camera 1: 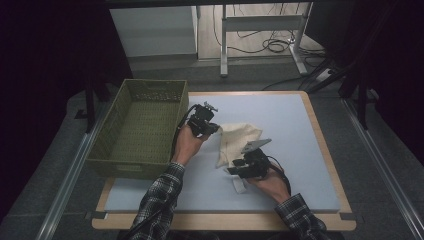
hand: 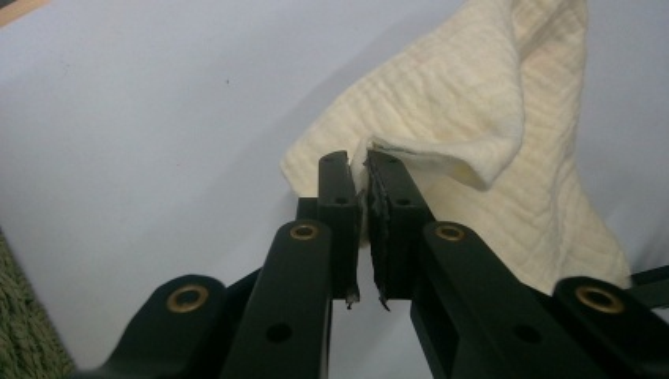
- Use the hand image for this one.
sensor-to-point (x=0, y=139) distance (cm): 19.4
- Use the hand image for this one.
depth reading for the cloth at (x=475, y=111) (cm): 14.7
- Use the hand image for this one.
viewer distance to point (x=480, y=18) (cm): 16.9
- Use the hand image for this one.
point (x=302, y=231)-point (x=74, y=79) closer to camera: point (x=302, y=231)
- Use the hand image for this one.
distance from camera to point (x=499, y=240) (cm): 15.9
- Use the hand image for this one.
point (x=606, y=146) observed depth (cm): 20.7
